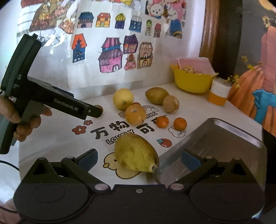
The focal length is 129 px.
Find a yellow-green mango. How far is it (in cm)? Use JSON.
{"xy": [136, 152], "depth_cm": 16.4}
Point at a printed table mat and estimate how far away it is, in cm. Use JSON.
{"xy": [68, 142], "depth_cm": 22.1}
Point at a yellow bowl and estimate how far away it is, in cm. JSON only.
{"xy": [191, 82], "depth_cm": 47.5}
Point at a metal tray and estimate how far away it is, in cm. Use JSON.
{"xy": [224, 137], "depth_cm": 28.2}
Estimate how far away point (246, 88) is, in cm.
57.0
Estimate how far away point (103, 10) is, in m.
0.26
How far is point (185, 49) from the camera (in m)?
0.58
